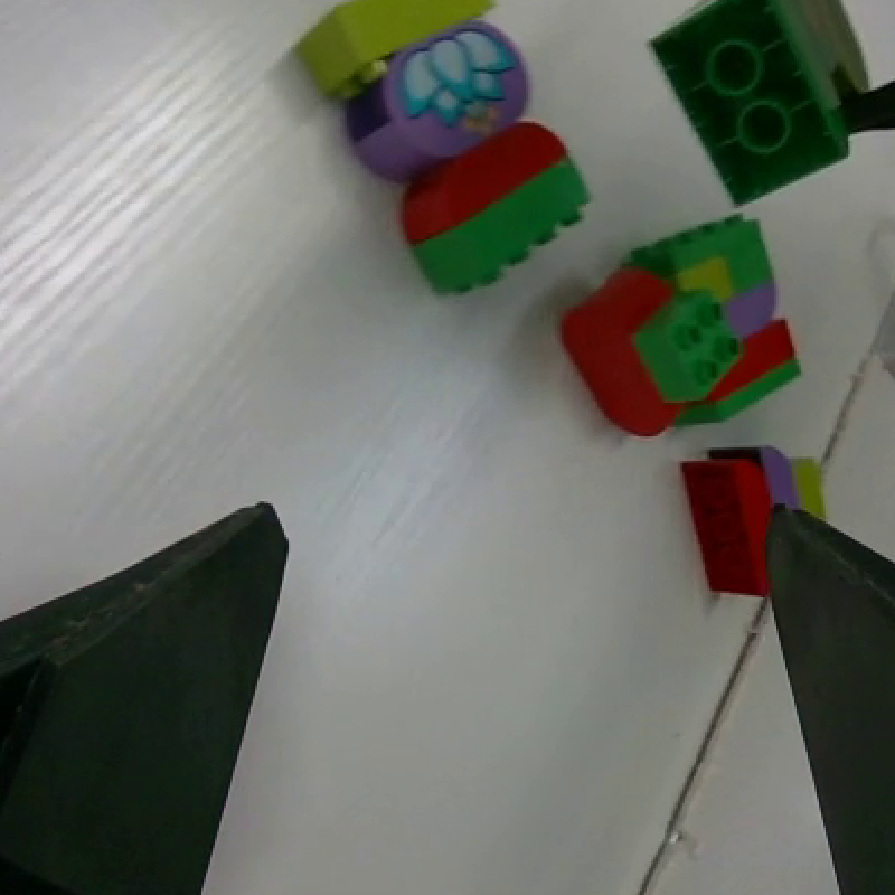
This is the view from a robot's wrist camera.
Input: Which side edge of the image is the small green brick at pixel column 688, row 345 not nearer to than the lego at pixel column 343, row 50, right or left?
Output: left
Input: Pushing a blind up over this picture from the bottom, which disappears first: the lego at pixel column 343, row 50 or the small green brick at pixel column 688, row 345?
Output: the small green brick
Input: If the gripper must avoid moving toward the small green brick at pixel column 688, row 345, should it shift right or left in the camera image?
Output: left
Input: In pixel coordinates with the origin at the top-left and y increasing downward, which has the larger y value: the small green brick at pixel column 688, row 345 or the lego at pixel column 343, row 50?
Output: the small green brick
